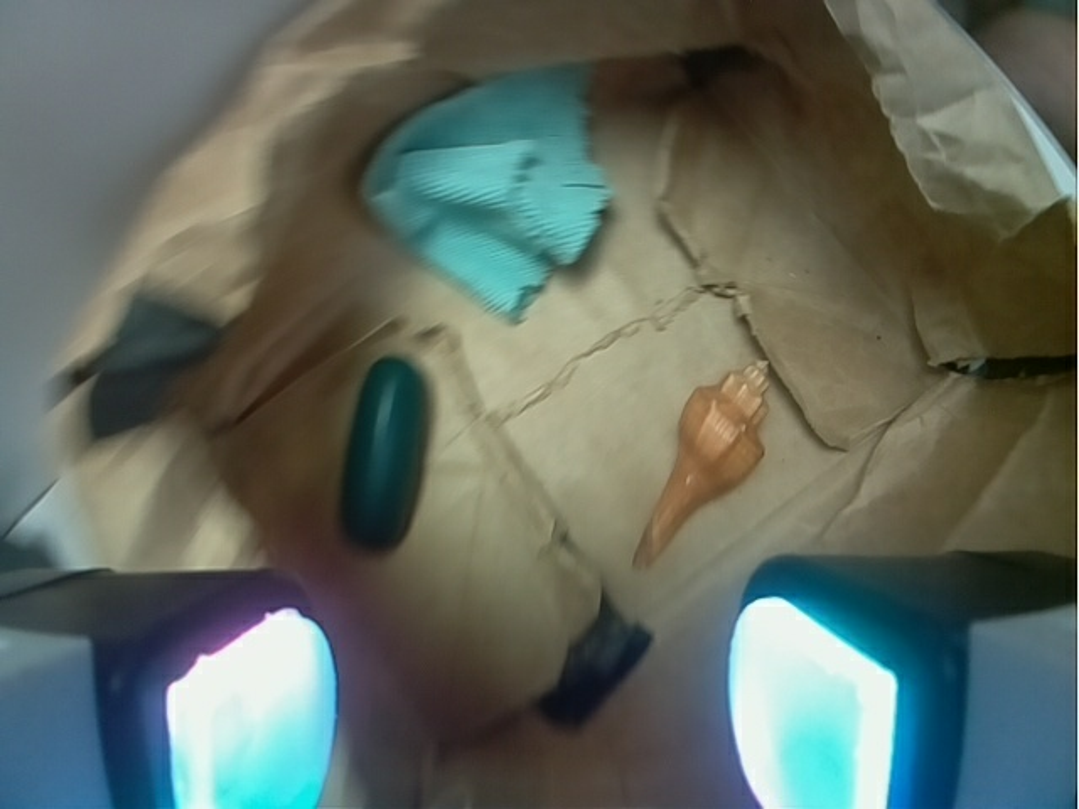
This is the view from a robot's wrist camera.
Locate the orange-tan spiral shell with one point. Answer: (710, 457)
